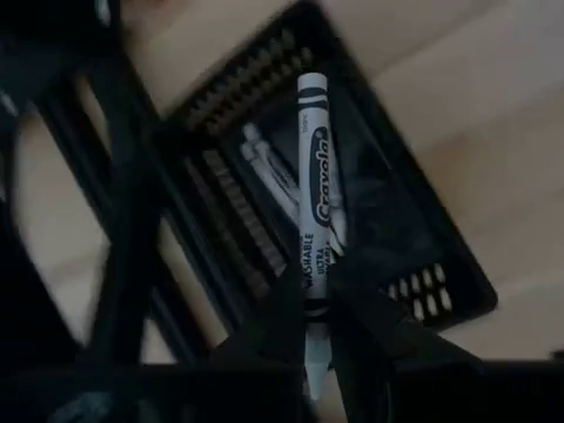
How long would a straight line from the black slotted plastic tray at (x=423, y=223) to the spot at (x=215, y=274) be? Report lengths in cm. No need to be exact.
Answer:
about 11 centimeters
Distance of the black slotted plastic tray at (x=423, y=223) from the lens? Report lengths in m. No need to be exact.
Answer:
about 0.17 meters
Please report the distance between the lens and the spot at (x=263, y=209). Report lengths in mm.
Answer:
about 230 millimeters
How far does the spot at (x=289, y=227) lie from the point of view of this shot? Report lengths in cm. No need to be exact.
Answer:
about 23 centimeters
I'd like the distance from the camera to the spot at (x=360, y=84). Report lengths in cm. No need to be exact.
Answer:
about 16 centimeters
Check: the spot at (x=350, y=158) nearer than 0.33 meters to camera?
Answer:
yes
